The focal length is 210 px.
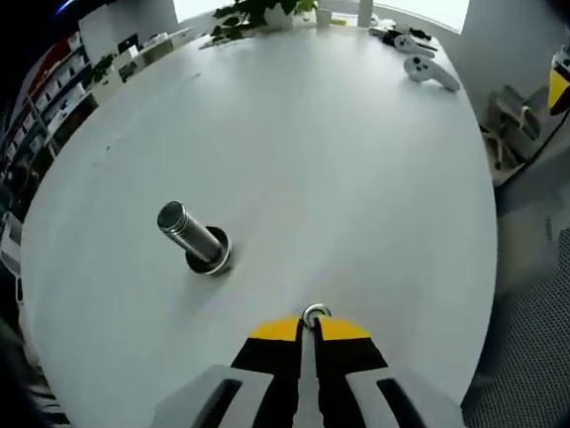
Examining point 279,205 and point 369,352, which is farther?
point 279,205

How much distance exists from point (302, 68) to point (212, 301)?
39.2 centimetres

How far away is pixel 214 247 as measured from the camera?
0.440 feet

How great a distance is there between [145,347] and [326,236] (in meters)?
0.183

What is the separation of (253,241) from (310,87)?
251 millimetres

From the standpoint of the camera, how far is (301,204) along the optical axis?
0.174 m

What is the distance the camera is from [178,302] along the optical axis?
0.141 m

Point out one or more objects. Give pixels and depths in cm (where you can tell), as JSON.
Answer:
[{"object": "potted plant", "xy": [262, 3]}, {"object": "threaded stud", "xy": [195, 236], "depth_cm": 11.2}, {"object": "white rounded counter", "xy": [351, 162], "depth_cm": 19.2}, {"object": "little washer", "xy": [316, 312]}]

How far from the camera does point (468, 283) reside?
0.120 meters

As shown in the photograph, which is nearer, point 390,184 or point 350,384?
point 350,384

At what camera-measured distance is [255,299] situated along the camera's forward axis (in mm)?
139

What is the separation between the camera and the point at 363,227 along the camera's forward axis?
15.8 centimetres

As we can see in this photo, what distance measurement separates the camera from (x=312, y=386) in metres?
0.104

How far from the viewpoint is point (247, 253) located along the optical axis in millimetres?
157

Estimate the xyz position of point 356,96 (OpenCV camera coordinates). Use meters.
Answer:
(0.100, -0.173, 0.259)

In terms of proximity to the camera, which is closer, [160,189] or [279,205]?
[279,205]

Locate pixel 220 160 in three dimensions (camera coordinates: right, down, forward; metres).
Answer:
(-0.070, -0.058, 0.211)

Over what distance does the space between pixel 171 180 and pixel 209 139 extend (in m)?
0.068
